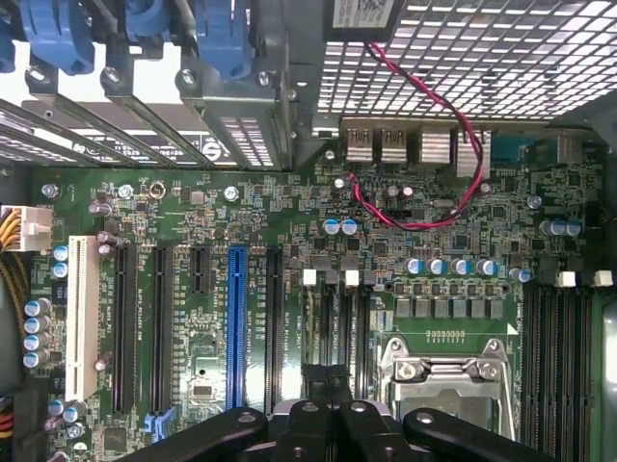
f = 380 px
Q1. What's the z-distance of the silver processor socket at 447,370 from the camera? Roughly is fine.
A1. 21 cm.

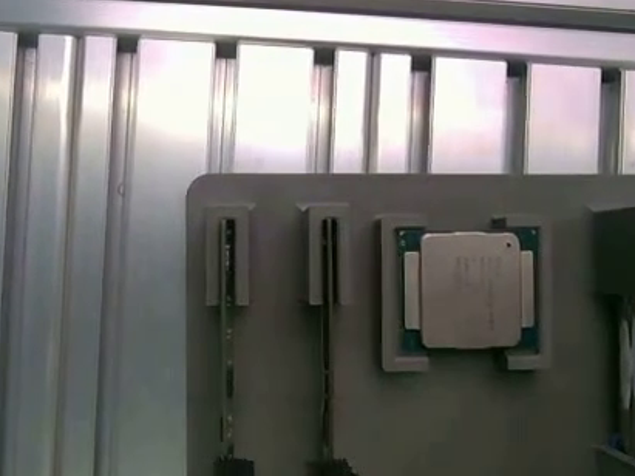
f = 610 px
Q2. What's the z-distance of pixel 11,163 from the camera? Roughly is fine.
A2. 23 cm.

